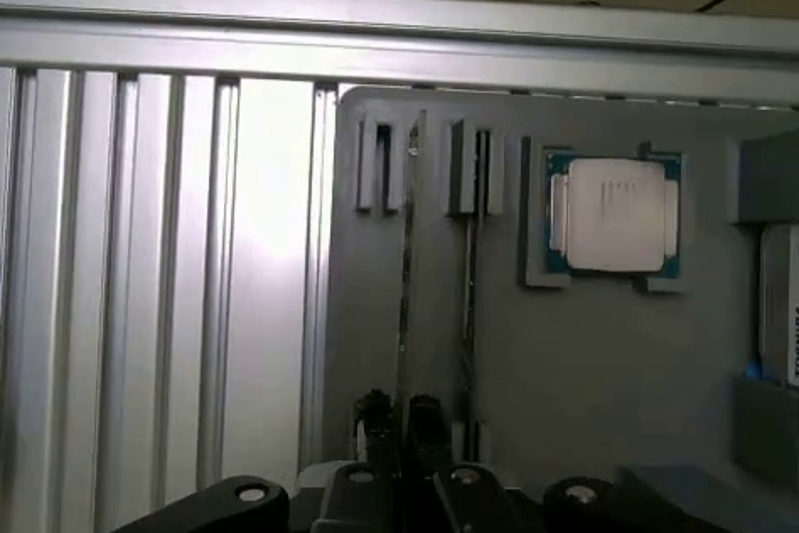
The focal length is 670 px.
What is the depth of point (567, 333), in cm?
26.1
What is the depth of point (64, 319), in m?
0.258
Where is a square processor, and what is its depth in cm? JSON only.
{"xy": [611, 216], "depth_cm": 24.9}
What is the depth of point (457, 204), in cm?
24.7
